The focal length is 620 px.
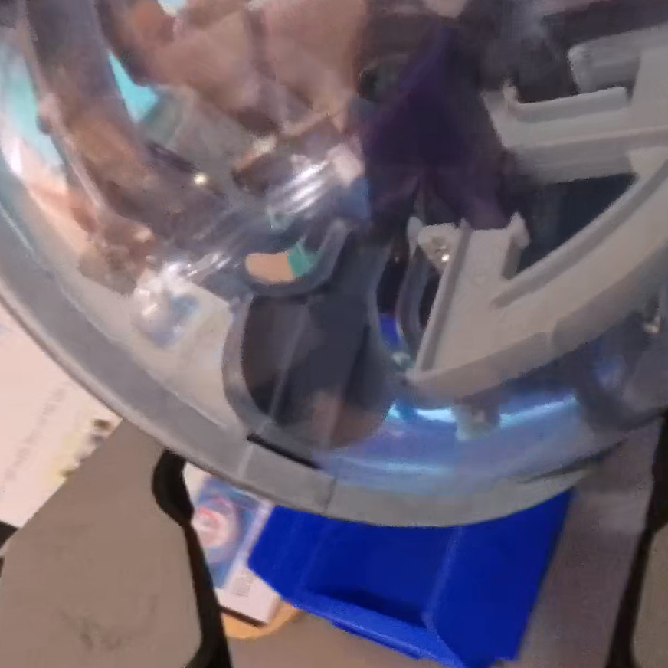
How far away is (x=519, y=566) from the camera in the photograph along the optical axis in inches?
14.04

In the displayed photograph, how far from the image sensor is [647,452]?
0.379 meters

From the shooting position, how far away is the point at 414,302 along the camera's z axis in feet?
0.268

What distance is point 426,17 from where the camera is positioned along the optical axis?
7.8 cm

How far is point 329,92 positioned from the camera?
7.9 centimetres

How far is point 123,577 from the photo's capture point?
82 mm

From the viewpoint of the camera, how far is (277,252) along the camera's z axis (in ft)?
0.270

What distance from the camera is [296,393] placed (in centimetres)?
8.5

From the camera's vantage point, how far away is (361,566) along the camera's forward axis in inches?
20.38
